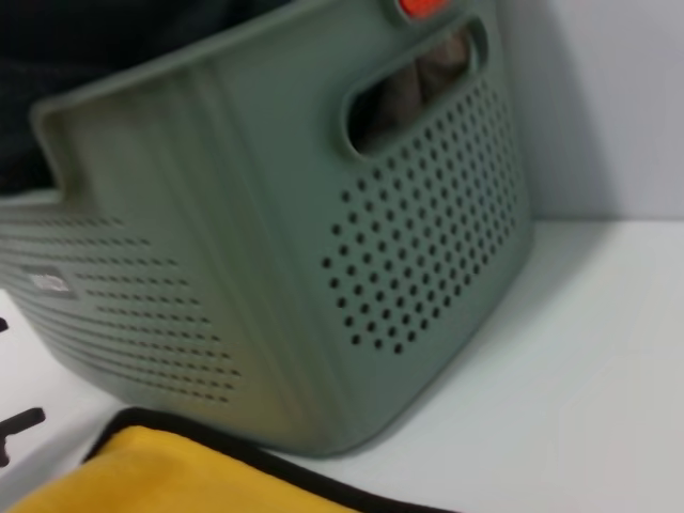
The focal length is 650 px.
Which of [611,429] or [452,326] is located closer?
[611,429]

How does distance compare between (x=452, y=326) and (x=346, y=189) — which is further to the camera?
(x=452, y=326)

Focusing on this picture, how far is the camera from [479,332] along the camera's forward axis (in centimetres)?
36.3

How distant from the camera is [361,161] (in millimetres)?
272

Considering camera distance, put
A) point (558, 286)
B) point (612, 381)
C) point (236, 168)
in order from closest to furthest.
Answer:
1. point (236, 168)
2. point (612, 381)
3. point (558, 286)

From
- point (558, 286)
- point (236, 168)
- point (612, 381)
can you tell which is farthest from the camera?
point (558, 286)

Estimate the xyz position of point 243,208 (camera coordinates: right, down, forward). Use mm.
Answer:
(-40, -19, 243)

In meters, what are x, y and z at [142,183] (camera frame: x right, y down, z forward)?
(-0.079, -0.029, 0.248)

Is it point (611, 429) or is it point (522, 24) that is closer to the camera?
point (611, 429)

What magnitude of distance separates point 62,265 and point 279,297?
0.461 feet

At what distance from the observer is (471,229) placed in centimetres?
34.6

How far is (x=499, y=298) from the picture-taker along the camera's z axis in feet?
1.25

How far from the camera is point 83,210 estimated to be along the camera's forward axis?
28.1 centimetres

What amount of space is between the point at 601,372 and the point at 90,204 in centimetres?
24.0

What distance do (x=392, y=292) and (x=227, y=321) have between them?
0.255ft

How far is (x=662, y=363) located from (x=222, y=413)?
21.0 centimetres

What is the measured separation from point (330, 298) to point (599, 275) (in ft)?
0.60

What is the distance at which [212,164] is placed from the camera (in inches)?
9.21

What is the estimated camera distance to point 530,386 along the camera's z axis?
1.018ft

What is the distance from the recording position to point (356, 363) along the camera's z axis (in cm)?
29.1

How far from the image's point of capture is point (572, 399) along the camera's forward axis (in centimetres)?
29.4

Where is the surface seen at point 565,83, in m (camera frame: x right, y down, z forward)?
(0.130, -0.105, 0.391)

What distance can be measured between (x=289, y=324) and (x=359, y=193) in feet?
0.21
